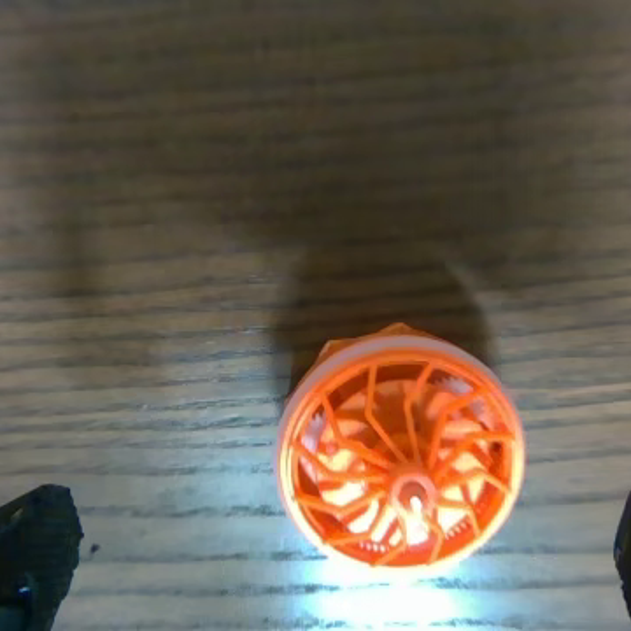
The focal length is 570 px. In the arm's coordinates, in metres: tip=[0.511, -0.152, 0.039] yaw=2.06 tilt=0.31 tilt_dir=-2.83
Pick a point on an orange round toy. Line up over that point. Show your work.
Orange round toy: pixel (400, 439)
Spot straight below the gripper: (327, 471)
Offset right in the picture ~ 0.014 m
Offset up in the picture ~ 0.006 m
Picture right, in the arm's axes = (cos(yaw), sin(yaw)) = (cos(2.06), sin(2.06)) = (-0.470, 0.883)
Picture up, in the arm's axes = (-sin(yaw), cos(yaw)) = (-0.883, -0.470)
Move = offset right * picture right + offset up * picture up = 0.014 * (-0.470, 0.883) + 0.006 * (-0.883, -0.470) = (-0.012, 0.010) m
Goal = tip + move = (0.511, -0.152) + (-0.012, 0.010) = (0.499, -0.142) m
Length of the move = sqrt((-0.012)**2 + 0.010**2) = 0.016 m
Lined up to begin with (within 0.02 m)? 0.016 < 0.02, so yes
